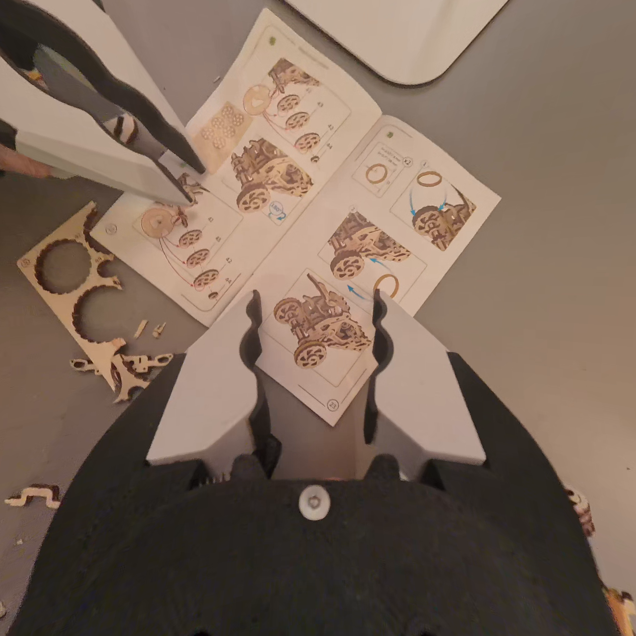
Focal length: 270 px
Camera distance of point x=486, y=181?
6.3 inches
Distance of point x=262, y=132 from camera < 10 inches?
yes
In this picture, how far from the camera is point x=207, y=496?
2.0 inches
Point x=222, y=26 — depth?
6.6 inches
